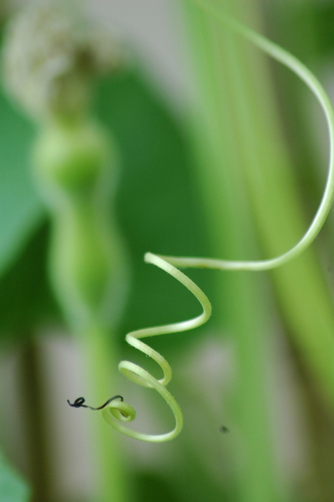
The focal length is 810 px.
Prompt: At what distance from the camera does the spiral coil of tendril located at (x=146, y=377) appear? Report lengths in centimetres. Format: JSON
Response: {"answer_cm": 13.4}

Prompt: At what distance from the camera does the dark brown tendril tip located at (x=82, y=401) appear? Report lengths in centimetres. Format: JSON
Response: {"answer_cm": 13.0}

